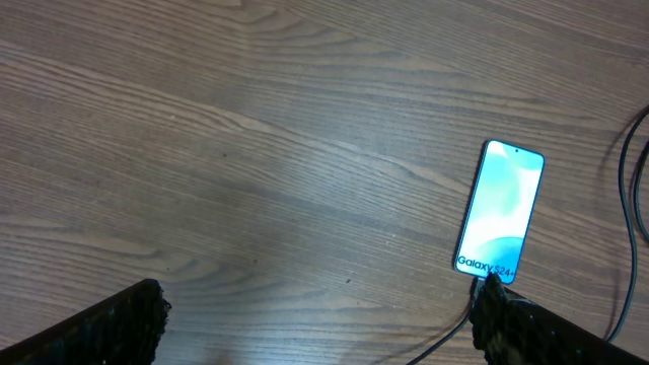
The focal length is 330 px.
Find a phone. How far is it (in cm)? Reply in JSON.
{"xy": [505, 188], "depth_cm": 38.0}
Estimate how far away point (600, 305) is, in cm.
40.0
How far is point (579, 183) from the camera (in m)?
0.398
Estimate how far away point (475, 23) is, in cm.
38.7
